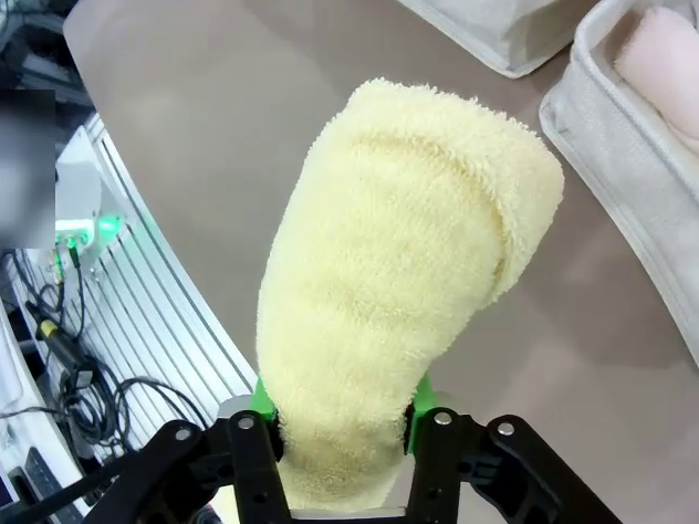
Depth reading at the spot at pixel (650,412)? Tell me briefly.
Answer: Roughly 9.8 inches.
Estimate the distance from the camera to the spot at pixel (183,241). Tell me briefly.
Answer: Close to 14.3 inches.
Estimate how far from the lens the spot at pixel (316,423) is. Tell me briefly.
Answer: Depth: 4.4 inches.
Identify whichever of the spot at pixel (413,344) and the spot at pixel (133,307) lies farther from the camera. Tell me briefly.
Answer: Looks like the spot at pixel (133,307).
is the spot at pixel (64,155) closer than 50 inches to the camera
Return a boolean.
Answer: True
In this picture, how far from the camera is the spot at pixel (125,264)? Tell me briefly.
Answer: Estimated at 22.2 inches.
